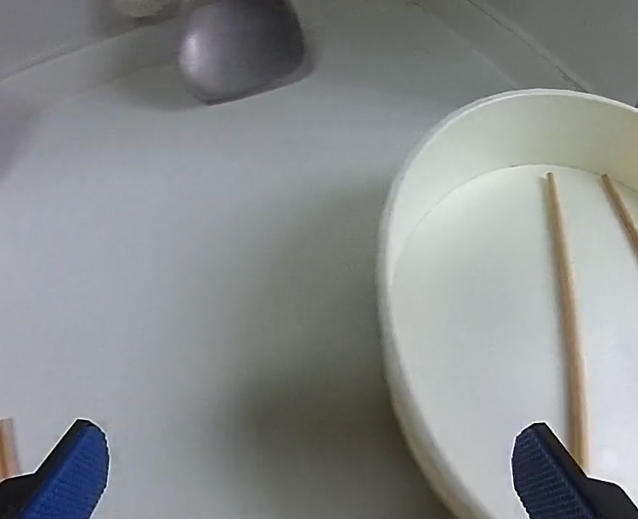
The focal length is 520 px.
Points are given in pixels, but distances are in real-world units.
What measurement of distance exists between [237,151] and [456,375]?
8.38 inches

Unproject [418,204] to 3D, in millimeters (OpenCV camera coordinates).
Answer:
(52, -29, 270)

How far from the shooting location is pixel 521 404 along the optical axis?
236 millimetres

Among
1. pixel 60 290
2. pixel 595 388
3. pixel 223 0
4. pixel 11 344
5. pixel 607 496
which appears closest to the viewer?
pixel 607 496

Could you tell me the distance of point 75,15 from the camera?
1.127 feet

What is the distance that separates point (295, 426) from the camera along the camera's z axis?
253mm

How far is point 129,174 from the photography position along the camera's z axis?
340 millimetres

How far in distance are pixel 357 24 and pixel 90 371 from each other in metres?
0.381

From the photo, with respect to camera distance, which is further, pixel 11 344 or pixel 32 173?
pixel 32 173

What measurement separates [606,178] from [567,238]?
0.236 ft

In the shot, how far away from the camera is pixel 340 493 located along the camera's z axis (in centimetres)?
23.4

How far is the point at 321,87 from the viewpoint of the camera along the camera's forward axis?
0.400 m

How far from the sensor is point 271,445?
0.246m

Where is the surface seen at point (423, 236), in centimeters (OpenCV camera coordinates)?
(5.8, -1.3, 28.8)

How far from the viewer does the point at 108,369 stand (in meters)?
0.263

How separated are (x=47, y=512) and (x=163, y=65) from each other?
40.3 centimetres

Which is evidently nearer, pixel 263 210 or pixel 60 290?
pixel 60 290
